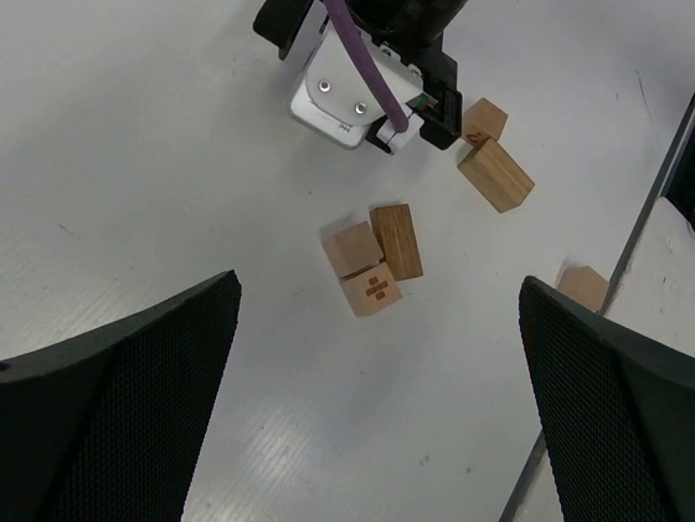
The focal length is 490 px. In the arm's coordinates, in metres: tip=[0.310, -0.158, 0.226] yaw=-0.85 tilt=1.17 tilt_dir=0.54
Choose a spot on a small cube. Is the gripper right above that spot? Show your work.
Small cube: at (374, 291)
Going straight down, the gripper lands at: (271, 323)
Gap right in the picture ≈ 0.067 m
Gap up in the picture ≈ 0.023 m
Picture right, in the arm's axes = (cos(yaw), sin(yaw)) = (cos(-0.85), sin(-0.85)) = (0.660, -0.751)
Picture up, in the arm's axes = (-sin(yaw), cos(yaw)) = (0.751, 0.660)
Move = gap right * picture right + gap up * picture up = 0.067 * (0.660, -0.751) + 0.023 * (0.751, 0.660) = (0.061, -0.035) m
New position = tip + move = (0.310, -0.158) + (0.061, -0.035) = (0.371, -0.193) m
Length of the move = sqrt(0.061^2 + (-0.035)^2) = 0.070 m
Lined up (within 0.02 m)? 0.070 >= 0.02, so no
